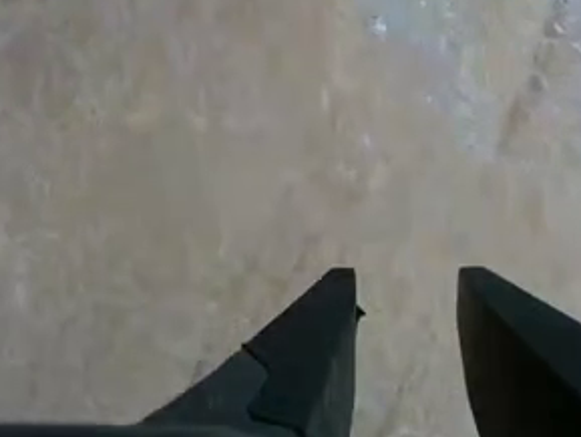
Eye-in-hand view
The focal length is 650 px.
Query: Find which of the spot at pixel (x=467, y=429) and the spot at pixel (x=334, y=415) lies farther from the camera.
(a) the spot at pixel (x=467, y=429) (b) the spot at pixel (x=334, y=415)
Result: a
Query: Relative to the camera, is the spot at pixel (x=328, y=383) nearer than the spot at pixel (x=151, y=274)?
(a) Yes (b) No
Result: a
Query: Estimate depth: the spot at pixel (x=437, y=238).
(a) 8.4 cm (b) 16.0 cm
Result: b
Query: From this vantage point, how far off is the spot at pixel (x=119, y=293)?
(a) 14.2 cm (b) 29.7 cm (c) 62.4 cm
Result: a
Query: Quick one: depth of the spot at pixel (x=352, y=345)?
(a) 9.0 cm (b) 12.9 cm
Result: a
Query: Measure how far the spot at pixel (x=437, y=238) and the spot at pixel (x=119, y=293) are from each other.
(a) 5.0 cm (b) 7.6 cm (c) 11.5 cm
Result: b
